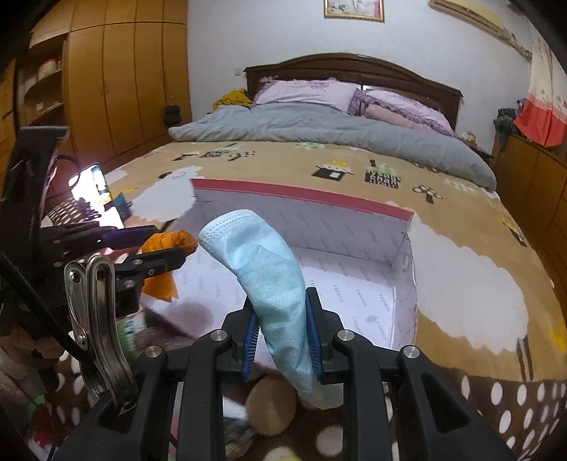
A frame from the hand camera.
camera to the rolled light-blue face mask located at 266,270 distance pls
I'd estimate 9.9 centimeters.
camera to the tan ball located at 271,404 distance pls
I'd estimate 12.8 centimeters.
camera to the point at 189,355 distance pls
I'd estimate 6.4 centimeters.
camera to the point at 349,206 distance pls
I'd estimate 21.2 centimeters.
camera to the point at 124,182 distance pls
I'd estimate 60.0 centimeters.
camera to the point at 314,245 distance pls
I'd estimate 27.6 centimeters.
